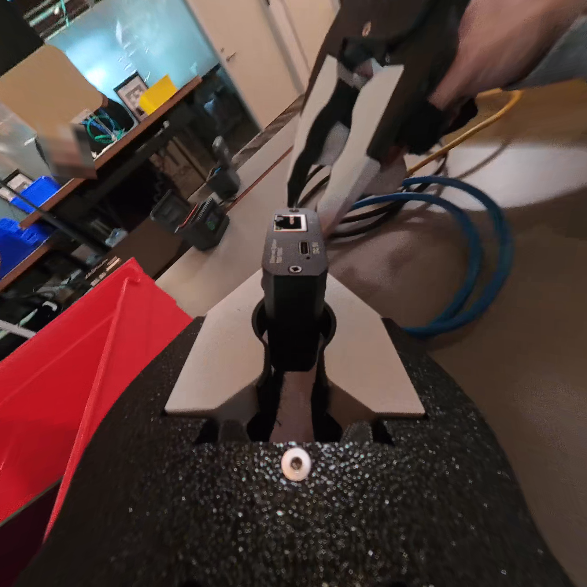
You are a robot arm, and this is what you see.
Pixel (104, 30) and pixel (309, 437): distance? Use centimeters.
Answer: roughly 424.2cm
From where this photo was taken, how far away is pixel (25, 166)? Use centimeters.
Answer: roughly 260.7cm
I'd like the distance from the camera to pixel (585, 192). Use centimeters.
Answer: roughly 15.6cm
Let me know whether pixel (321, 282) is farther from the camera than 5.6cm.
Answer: yes
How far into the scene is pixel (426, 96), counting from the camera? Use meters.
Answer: roughly 0.123m
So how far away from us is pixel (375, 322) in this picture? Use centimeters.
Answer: roughly 9.2cm
